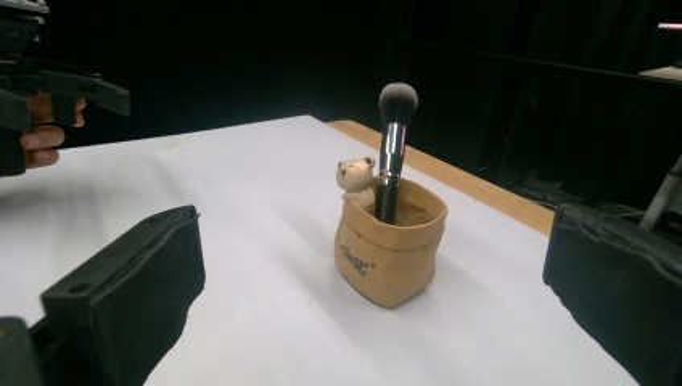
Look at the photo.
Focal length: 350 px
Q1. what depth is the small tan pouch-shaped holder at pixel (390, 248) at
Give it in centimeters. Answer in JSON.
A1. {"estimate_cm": 24.2}

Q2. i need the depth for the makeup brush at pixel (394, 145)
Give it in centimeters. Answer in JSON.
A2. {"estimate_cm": 27.8}

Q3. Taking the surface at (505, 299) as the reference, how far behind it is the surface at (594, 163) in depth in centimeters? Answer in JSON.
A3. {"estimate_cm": 146.1}

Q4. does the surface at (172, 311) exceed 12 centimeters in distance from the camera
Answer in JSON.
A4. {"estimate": false}

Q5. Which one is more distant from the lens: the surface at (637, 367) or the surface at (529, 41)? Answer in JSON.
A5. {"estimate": "surface at (529, 41)"}

